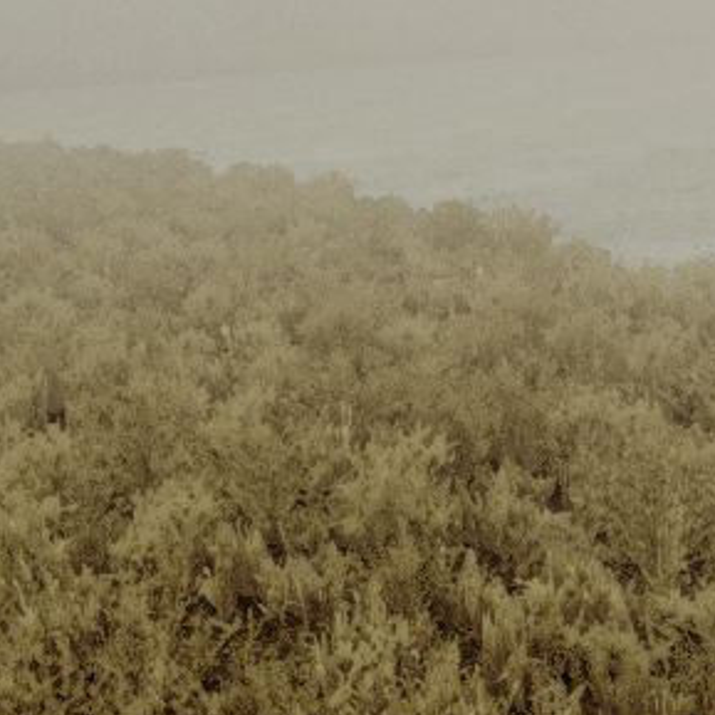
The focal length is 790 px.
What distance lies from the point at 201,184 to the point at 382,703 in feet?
33.5

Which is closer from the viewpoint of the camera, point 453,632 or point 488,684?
point 488,684

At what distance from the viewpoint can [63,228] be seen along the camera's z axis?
10.9m

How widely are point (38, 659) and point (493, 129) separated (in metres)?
19.9

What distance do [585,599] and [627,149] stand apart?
1457cm

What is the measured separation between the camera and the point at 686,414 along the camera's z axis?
5776 mm

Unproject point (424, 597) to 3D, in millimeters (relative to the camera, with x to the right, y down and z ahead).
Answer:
(284, 1085, 4179)

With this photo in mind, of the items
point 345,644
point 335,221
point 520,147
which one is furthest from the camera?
point 520,147

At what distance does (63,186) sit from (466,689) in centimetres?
1054

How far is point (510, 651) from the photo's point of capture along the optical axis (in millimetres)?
3904

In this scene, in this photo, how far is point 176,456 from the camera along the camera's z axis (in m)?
4.94

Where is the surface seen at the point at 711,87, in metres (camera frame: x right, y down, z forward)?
(12.67, -9.89, 29.00)

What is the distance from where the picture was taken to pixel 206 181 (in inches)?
495

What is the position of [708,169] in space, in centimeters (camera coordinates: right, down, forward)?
(612, -342, 1446)

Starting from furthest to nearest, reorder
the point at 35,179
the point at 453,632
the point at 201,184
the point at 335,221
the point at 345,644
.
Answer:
the point at 35,179
the point at 201,184
the point at 335,221
the point at 453,632
the point at 345,644

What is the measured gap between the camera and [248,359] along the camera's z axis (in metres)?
6.56

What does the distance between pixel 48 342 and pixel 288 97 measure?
3363cm

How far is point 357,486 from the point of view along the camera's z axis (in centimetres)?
436

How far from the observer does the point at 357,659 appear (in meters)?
3.40

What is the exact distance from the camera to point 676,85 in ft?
101

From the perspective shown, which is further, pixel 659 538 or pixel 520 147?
pixel 520 147

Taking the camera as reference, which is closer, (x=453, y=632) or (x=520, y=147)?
(x=453, y=632)
